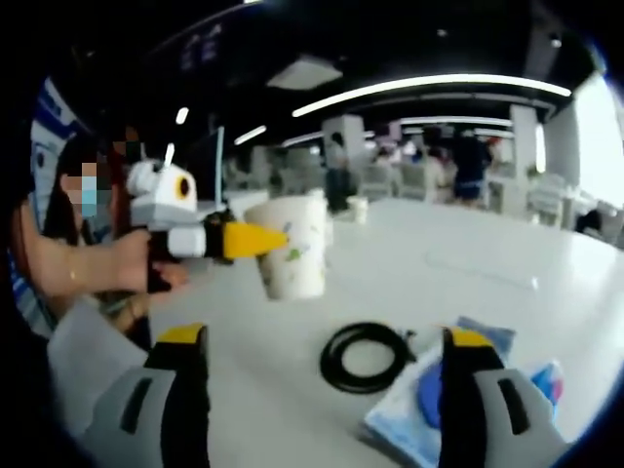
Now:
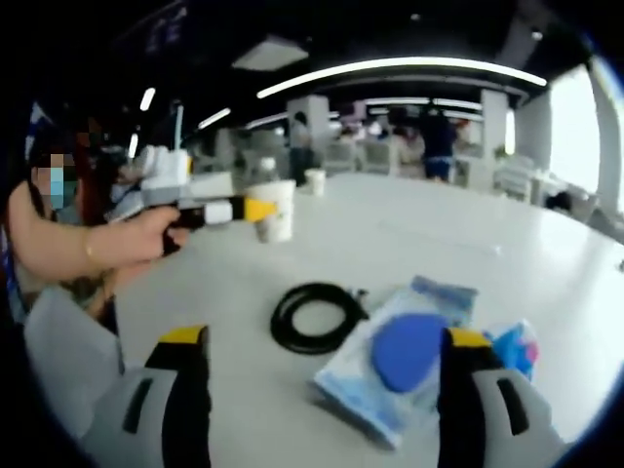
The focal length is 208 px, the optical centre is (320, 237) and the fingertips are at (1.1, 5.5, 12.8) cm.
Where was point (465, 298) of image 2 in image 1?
[505, 339]
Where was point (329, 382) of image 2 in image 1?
[378, 422]
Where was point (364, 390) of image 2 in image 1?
[409, 430]
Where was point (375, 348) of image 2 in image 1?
[422, 389]
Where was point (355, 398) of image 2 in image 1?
[401, 437]
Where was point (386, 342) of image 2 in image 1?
[432, 384]
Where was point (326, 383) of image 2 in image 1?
[375, 423]
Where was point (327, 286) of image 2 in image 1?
[376, 325]
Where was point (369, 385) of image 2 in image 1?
[414, 425]
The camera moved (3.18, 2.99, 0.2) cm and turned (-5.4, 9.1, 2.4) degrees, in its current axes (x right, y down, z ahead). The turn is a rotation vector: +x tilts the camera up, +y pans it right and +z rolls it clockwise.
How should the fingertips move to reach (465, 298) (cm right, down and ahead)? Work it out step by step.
Match in image 1: (505, 339)
Lens distortion: too large to triangulate
Depth ≈ 20.9 cm
Right of the camera ≈ 18.4 cm
Down from the camera ≈ 7.8 cm
From the fingertips = (right, down, depth) - fingertips = (18.4, 7.8, 20.9) - (1.1, 5.5, 12.8) = (17.3, 2.3, 8.1) cm
Would closing now pinch that exact spot? no
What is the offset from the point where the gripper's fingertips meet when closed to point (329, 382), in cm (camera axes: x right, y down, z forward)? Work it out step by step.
Match in image 1: (378, 422)
Lens distortion: too large to triangulate
Depth ≈ 14.9 cm
Right of the camera ≈ 0.7 cm
Down from the camera ≈ 12.7 cm
From the fingertips = (right, down, depth) - fingertips = (0.7, 12.7, 14.9) - (1.1, 5.5, 12.8) = (-0.4, 7.2, 2.1) cm
Would closing now pinch that exact spot? no
